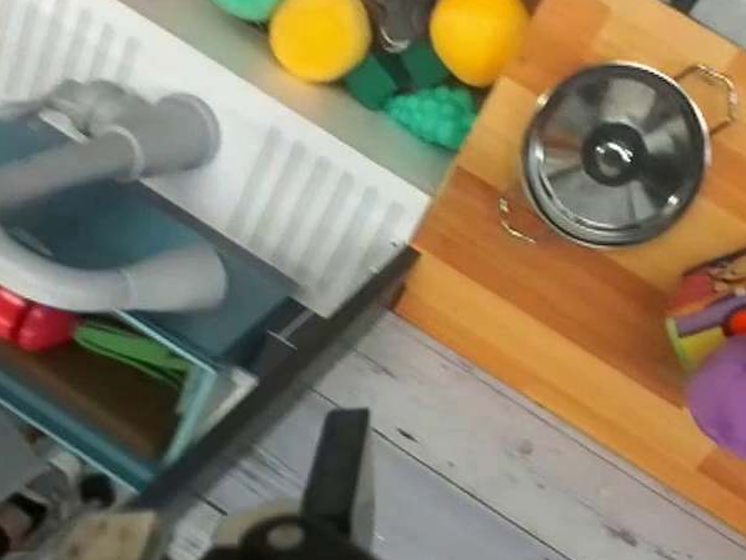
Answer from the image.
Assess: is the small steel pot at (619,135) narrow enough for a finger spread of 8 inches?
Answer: yes
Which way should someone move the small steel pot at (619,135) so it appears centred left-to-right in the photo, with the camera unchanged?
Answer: left
